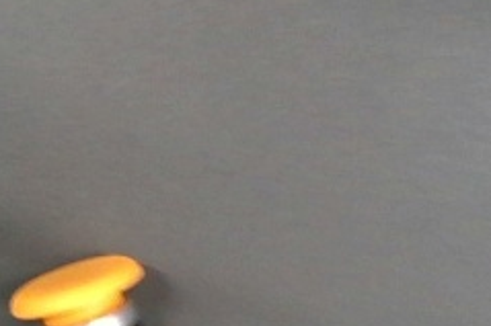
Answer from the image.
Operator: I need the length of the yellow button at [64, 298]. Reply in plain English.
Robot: The longest measurement of the yellow button at [64, 298] is around 3.8 centimeters.
